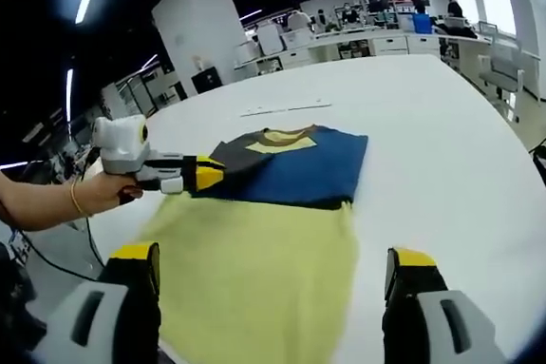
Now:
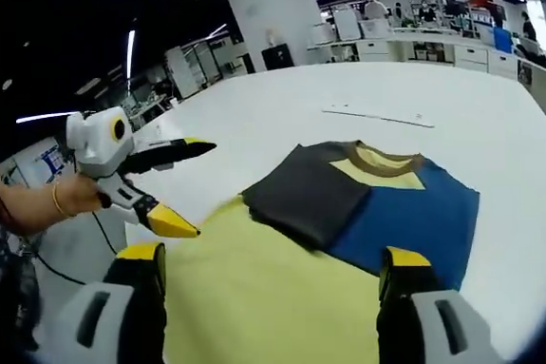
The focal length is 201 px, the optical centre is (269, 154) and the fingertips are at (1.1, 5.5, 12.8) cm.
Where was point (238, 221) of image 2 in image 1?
[182, 202]
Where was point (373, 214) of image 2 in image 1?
[277, 169]
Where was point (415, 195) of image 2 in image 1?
[308, 150]
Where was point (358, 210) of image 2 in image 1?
[265, 170]
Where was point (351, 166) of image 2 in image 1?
[260, 145]
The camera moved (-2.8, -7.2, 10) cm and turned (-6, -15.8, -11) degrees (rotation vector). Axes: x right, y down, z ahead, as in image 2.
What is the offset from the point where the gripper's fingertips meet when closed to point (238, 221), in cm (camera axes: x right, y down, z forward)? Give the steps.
In image 1: (182, 202)
Lens distortion: small
Without the rotation = (182, 202) rotated by (6, 15.8, 11) degrees = (238, 167)
Disparity in y = 167 − 221 = -54 px
Pixels from centre = 167 − 154 = 13 px
Depth = (focal length × move down − pixels from centre × move ahead) / disparity = (201 × (-7.2) − 13 × 10) / (-54) = (-1447.2 − 130) / (-54) = -1577.2 / (-54) = 29.2 cm
Right of the camera ≈ -4.7 cm
Down from the camera ≈ 10.3 cm
From the fingertips = (right, down, depth) − fingertips = (-4.7, 10.3, 29.2) − (1.1, 5.5, 12.8) = (-5.8, 4.8, 16.4) cm
Between the fingers? no
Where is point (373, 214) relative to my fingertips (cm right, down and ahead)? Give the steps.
In image 1: (277, 169)
Lens distortion: too large to triangulate
Depth by eye ≈ 21.7 cm
Right of the camera ≈ 12.9 cm
Down from the camera ≈ 7.4 cm
From the fingertips = (right, down, depth) − fingertips = (12.9, 7.4, 21.7) − (1.1, 5.5, 12.8) = (11.8, 1.9, 8.9) cm
Between the fingers? no
